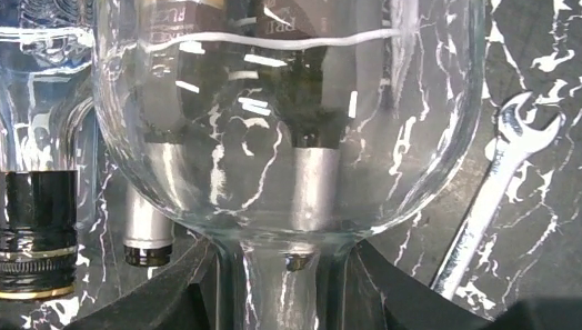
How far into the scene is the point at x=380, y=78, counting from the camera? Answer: 9 cm
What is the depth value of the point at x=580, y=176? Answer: 28 cm
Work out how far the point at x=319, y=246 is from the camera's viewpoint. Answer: 10 cm
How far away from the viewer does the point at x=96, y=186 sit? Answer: 33 cm
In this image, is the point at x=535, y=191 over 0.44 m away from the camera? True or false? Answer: false
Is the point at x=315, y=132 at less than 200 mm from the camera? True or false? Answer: true
